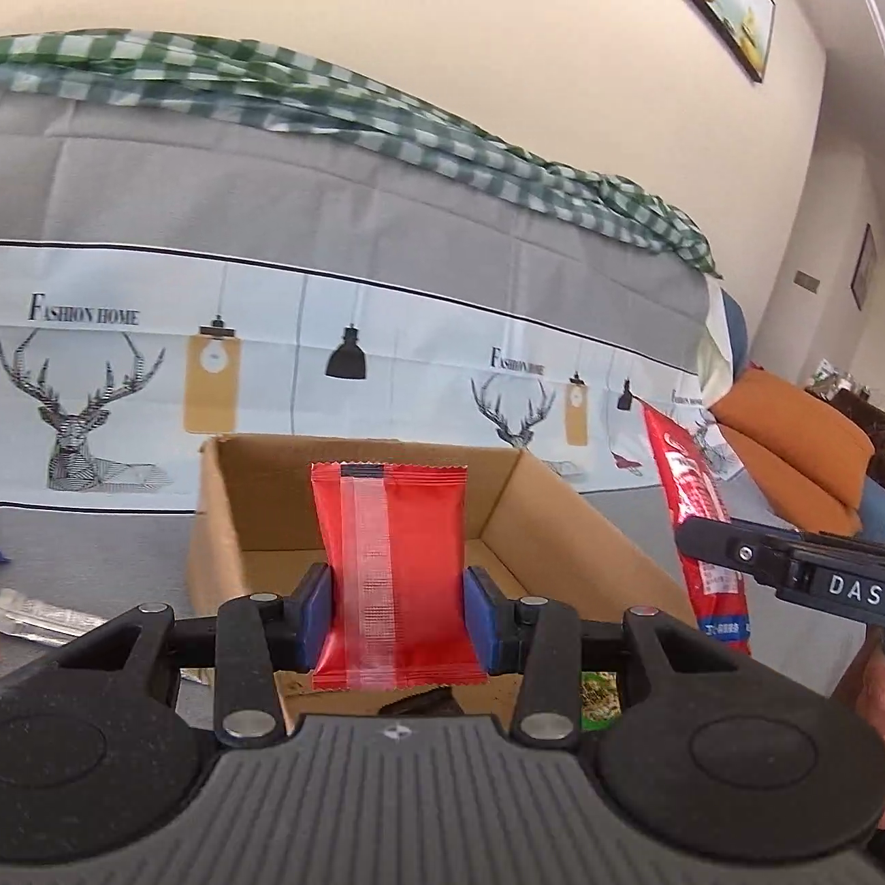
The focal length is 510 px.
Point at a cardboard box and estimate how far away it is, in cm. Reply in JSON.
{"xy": [534, 533], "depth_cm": 43.5}
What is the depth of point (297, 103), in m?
0.483
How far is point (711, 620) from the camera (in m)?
0.185
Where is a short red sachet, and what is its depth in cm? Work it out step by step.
Position in the image: (389, 521)
Edge pixels: (398, 465), (399, 688)
Size in pixels = sqrt((399 - 398)**2 + (688 - 465)**2) = 223 px
Physical size ~ 7.1 cm
Distance from the camera = focal length * physical size / size in pixels = 510 * 7.1 / 223 = 16.2 cm
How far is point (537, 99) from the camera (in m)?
0.757
